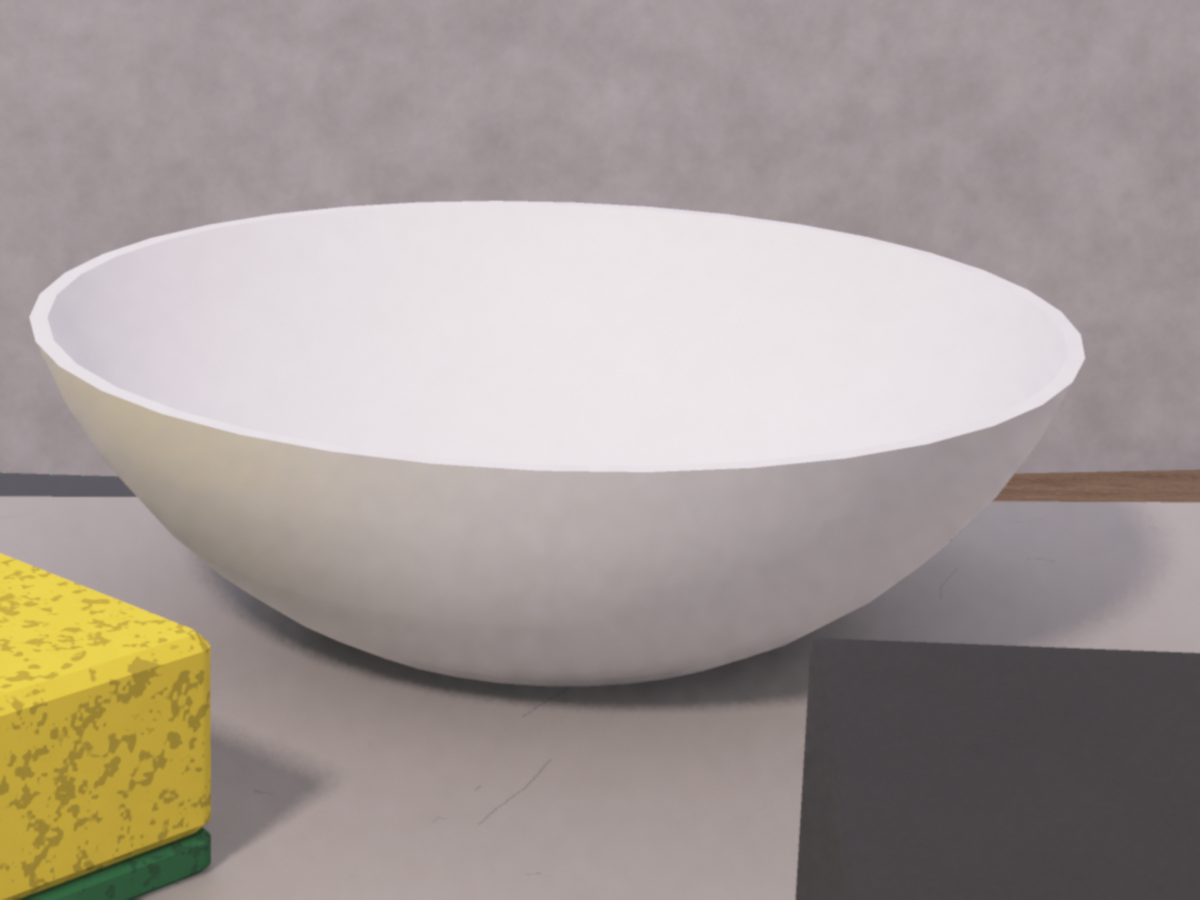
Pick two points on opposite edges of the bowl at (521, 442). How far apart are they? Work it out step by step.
Actual span ≈ 15.6 cm
Endpoints: (86, 433), (1028, 454)
Apparent span = √((1028 − 86)² + (454 − 433)²) = 942 px
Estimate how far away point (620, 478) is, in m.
0.447
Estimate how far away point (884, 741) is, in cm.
33.0
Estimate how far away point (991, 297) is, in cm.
56.7
